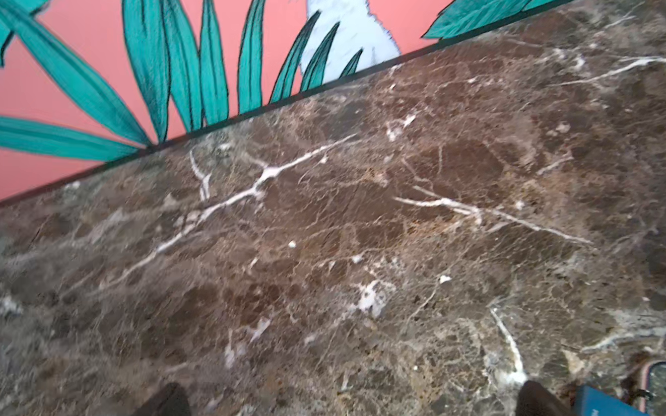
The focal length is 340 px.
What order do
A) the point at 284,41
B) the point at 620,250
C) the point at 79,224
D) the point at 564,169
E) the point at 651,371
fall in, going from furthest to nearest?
the point at 284,41, the point at 79,224, the point at 564,169, the point at 620,250, the point at 651,371

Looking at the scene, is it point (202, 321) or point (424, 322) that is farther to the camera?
point (202, 321)

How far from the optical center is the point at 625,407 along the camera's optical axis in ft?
0.68

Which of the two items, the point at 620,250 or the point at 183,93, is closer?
the point at 620,250

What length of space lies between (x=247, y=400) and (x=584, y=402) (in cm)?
22.9

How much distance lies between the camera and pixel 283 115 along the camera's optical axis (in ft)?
1.32

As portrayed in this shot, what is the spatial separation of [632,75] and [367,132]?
30.9cm

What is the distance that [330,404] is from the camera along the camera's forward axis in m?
0.24

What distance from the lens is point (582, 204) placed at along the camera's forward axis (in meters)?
0.30

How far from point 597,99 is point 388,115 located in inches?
9.01

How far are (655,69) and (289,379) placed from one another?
49.5cm

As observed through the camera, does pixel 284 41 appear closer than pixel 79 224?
No

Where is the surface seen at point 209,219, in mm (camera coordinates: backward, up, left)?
(-340, -10, 120)

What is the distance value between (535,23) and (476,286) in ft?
1.19

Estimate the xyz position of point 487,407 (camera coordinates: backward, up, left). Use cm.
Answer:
(-23.0, -12.9, -10.7)

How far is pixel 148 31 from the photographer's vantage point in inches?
13.49

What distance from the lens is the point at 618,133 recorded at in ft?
1.08

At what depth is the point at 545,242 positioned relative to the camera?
28.4 cm

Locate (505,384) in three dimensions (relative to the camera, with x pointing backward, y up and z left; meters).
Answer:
(-0.235, -0.117, -0.123)

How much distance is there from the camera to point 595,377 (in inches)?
9.04

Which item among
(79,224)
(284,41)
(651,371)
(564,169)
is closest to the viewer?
(651,371)

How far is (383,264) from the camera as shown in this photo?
293mm

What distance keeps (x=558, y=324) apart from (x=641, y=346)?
0.06 metres
